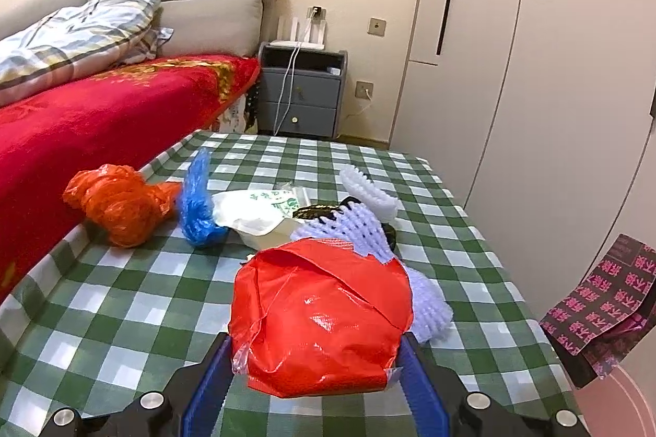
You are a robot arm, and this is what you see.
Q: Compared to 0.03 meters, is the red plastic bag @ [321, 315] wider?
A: yep
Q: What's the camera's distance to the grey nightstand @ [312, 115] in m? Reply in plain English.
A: Estimated at 1.183 meters.
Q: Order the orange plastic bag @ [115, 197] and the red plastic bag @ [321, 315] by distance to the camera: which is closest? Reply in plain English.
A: The red plastic bag is nearer the lens.
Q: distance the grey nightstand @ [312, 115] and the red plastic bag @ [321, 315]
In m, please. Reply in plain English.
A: Straight line: 1.217 meters.
